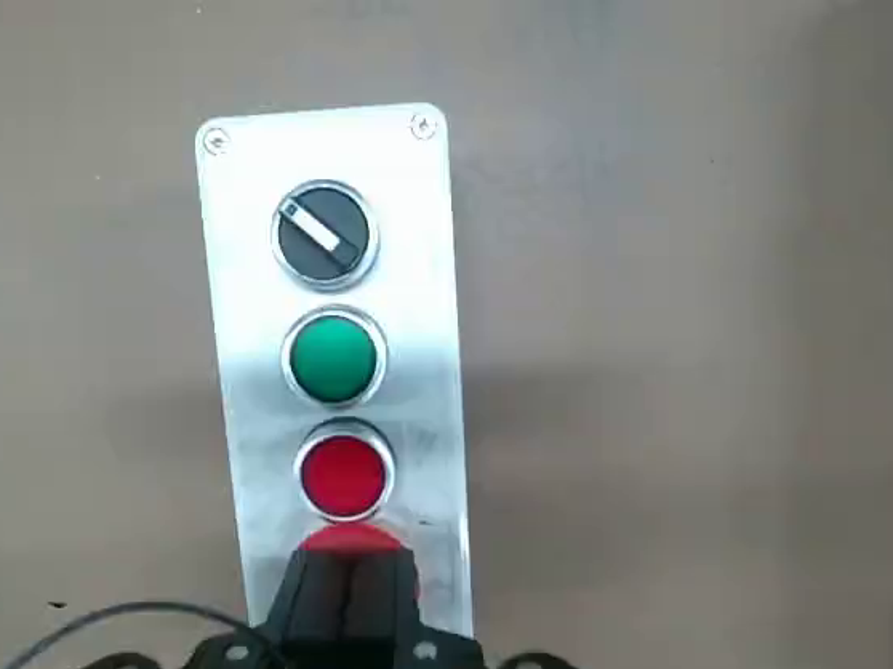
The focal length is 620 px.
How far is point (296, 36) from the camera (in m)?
0.229
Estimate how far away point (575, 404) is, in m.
0.249
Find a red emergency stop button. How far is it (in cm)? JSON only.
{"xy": [346, 463], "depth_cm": 17.2}
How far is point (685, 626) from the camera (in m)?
0.263
